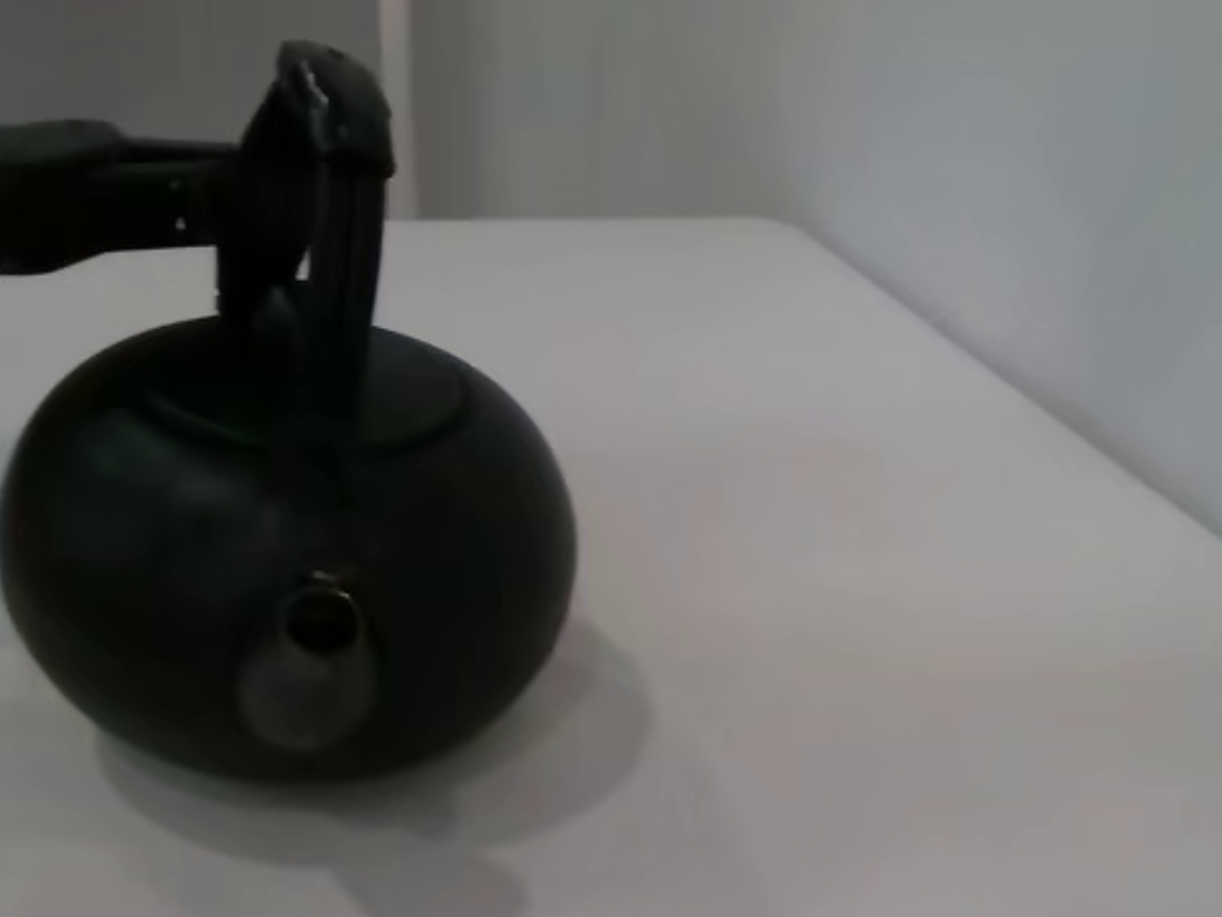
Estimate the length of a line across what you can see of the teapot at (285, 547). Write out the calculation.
Physical span ≈ 14.6 cm
Edges: (173, 144), (351, 779)
Span in the image = sqrt((351 - 173)^2 + (779 - 144)^2) = 659 px
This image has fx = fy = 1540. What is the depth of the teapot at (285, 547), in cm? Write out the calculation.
Depth = focal length * physical span / span in the image = 1540 * 14.6 / 659 = 34.1 cm
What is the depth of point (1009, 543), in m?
0.52
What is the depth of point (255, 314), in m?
0.35
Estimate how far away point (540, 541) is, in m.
0.35
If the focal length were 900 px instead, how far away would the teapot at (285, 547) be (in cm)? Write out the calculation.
Depth = focal length * physical span / span in the image = 900 * 14.6 / 659 = 19.9 cm
